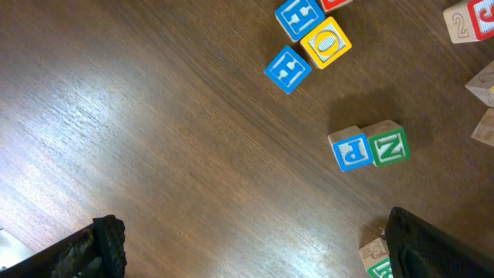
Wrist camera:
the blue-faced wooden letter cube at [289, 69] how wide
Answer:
29 mm
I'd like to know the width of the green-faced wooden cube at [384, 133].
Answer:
30 mm
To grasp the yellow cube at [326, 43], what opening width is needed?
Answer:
31 mm
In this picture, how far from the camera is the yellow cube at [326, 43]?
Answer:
204 mm
